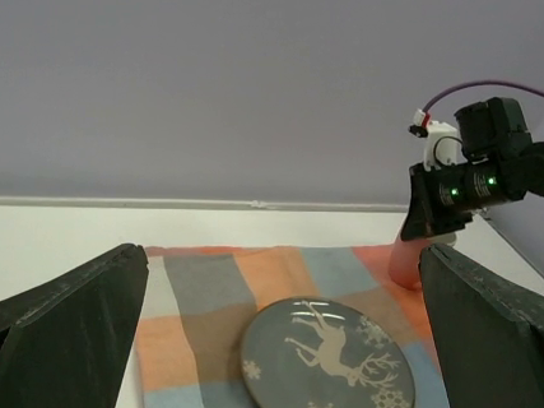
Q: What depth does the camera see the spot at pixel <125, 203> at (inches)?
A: About 30.5 in from the camera.
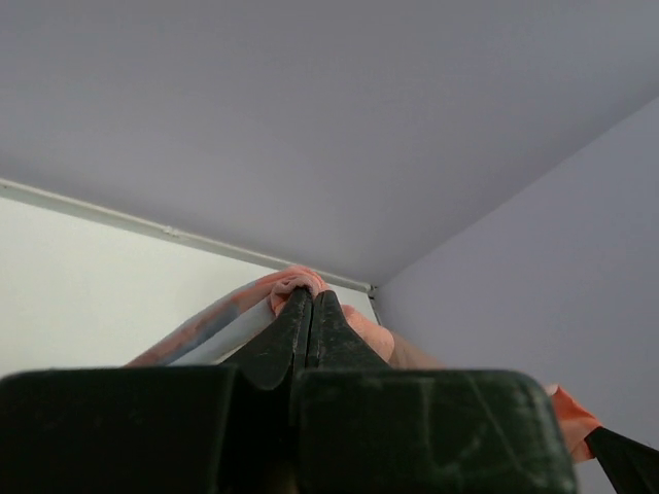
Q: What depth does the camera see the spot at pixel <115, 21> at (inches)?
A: About 15.6 in from the camera.
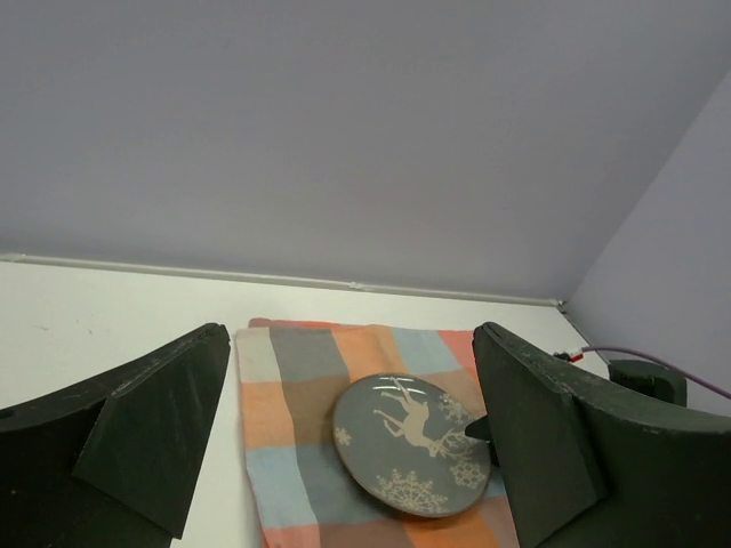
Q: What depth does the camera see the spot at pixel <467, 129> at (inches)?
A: About 28.5 in from the camera.
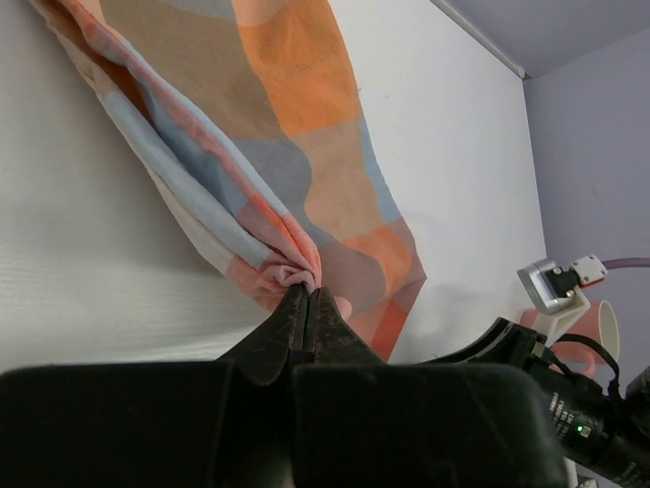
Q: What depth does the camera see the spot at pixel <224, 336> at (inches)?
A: About 10.3 in from the camera.
